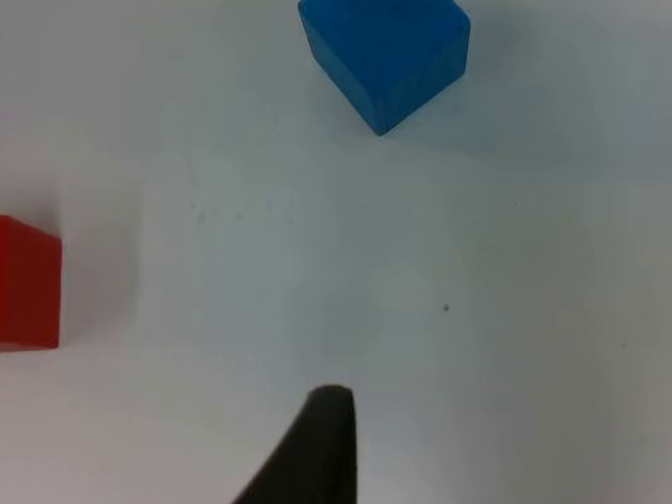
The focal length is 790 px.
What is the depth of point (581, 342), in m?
0.327
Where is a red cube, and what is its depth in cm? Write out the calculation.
Location: (14, 283)
Edges: (18, 220), (18, 350)
Size in pixels = 350 - 220 = 130 px
Actual size ≈ 5.0 cm
Depth = focal length · actual size / size in pixels = 790 · 5.0 / 130 = 30.4 cm
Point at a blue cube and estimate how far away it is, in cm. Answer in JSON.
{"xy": [384, 30], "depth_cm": 30.6}
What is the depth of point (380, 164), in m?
0.349
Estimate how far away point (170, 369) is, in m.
0.331
